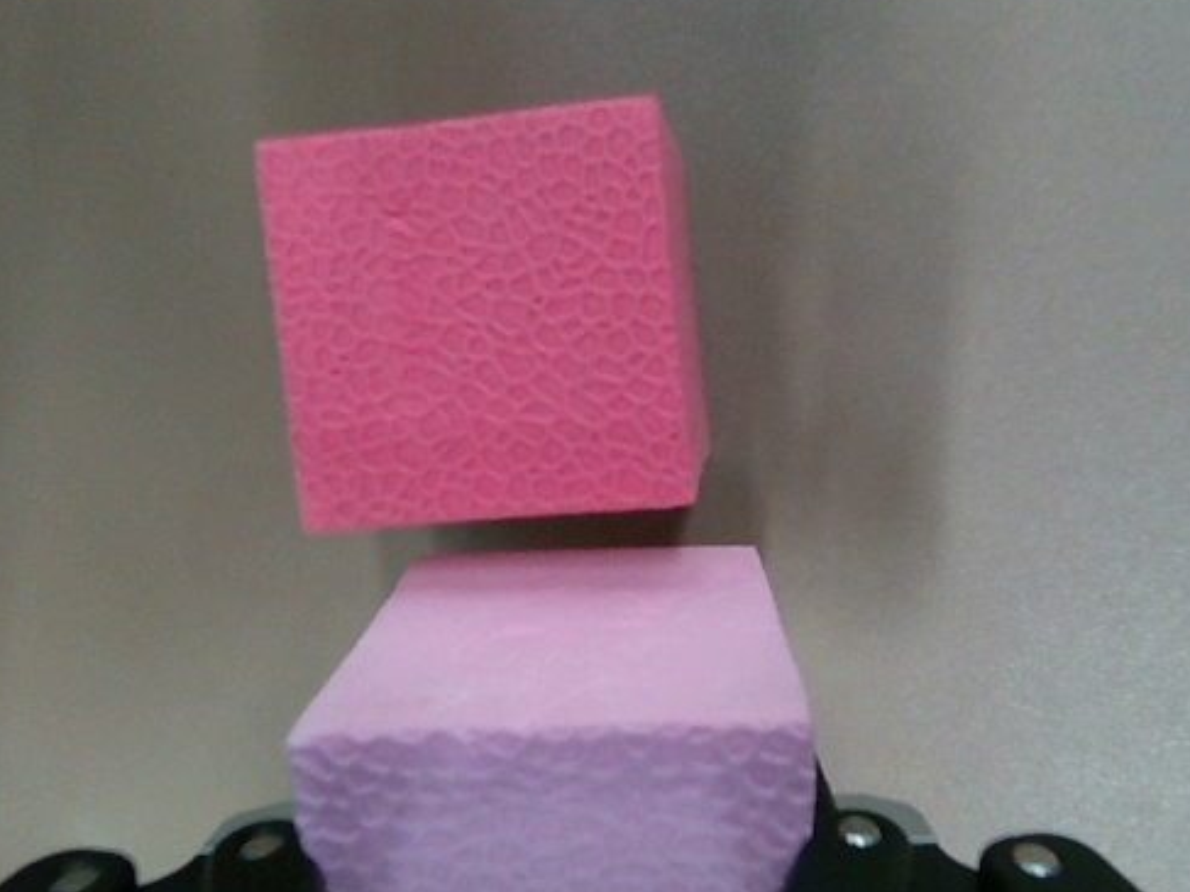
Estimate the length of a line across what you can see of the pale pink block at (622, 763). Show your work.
Physical size: about 6.0 cm
Edge pixels: (292, 763), (812, 763)
Apparent size = 812 - 292 = 520 px
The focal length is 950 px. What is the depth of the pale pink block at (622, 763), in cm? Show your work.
Distance from the camera = focal length * physical size / apparent size = 950 * 6.0 / 520 = 11.0 cm
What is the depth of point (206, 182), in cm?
22.4
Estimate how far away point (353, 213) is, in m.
0.14
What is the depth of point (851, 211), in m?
0.19
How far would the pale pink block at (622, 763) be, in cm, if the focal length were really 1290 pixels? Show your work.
Distance from the camera = focal length * physical size / apparent size = 1290 * 6.0 / 520 = 14.9 cm
